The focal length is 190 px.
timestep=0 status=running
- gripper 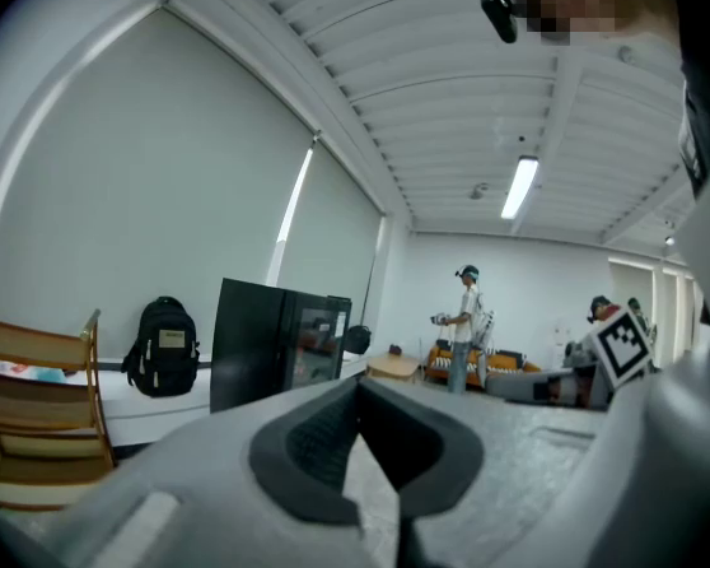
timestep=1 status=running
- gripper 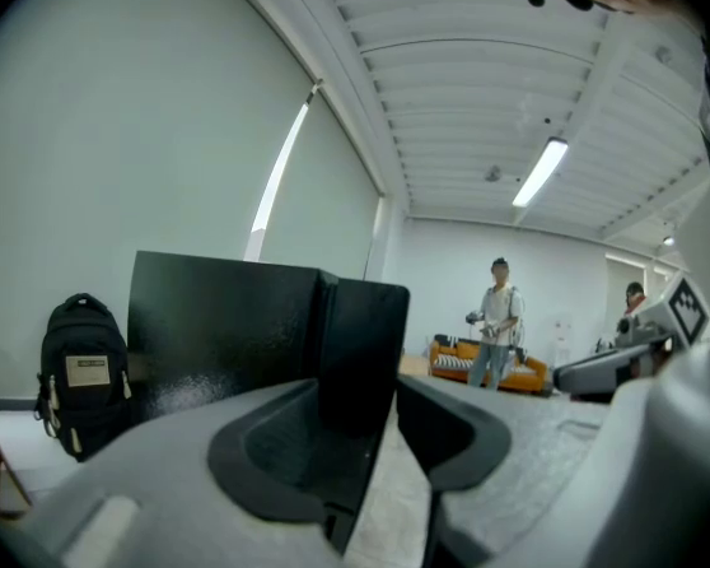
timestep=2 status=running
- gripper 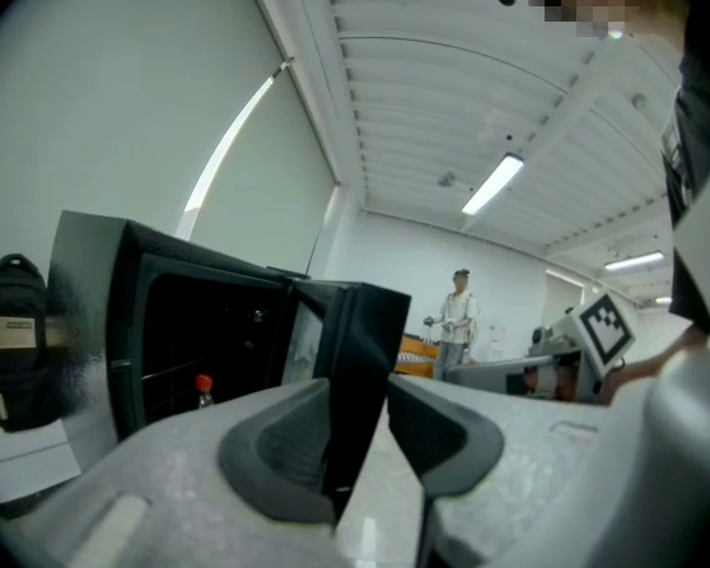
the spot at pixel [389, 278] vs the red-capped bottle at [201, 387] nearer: the red-capped bottle at [201, 387]
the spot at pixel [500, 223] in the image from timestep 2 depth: 9.5ft
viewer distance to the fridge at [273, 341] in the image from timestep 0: 1.7ft
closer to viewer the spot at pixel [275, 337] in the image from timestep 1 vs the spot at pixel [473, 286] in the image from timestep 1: the spot at pixel [275, 337] in the image from timestep 1
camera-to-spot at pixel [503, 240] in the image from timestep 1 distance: 9.7ft
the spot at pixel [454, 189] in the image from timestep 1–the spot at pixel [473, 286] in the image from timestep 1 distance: 5.5ft
